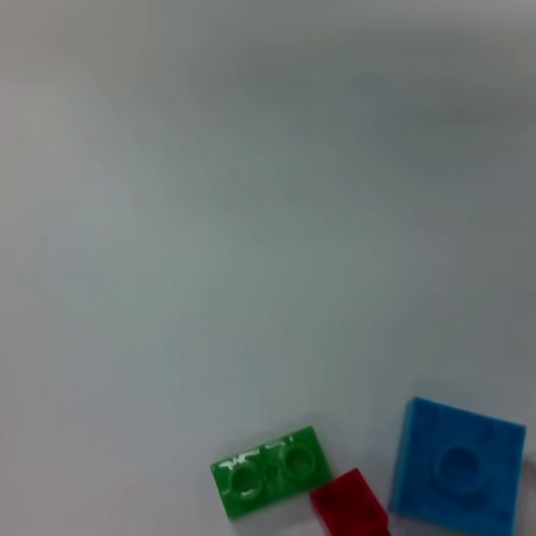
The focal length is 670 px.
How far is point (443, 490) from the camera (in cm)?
18.4
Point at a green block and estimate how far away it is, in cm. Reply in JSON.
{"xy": [269, 470], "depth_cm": 18.8}
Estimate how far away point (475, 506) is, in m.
0.183
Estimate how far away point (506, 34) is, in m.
0.246
